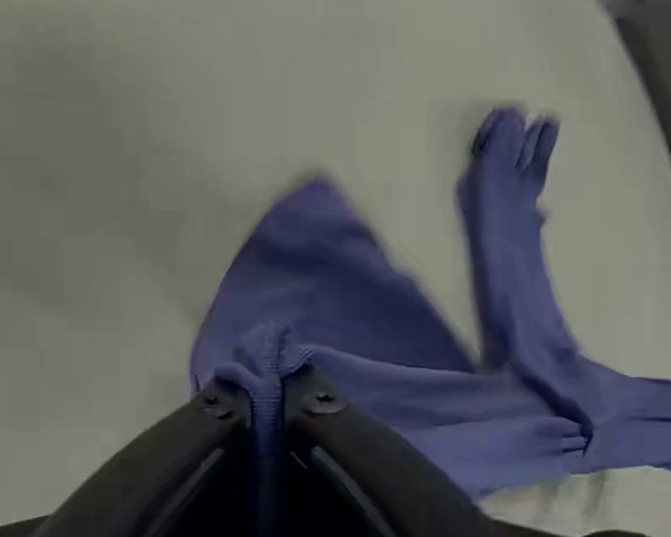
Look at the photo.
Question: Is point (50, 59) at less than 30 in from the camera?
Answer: yes

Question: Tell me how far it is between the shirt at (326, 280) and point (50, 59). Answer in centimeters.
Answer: roughly 24.8 cm

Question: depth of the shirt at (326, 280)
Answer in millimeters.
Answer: roughly 354 mm

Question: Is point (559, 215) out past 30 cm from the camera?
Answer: yes

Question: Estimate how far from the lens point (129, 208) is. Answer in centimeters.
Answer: roughly 28.4 cm

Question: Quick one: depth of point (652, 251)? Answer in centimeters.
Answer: roughly 74.5 cm

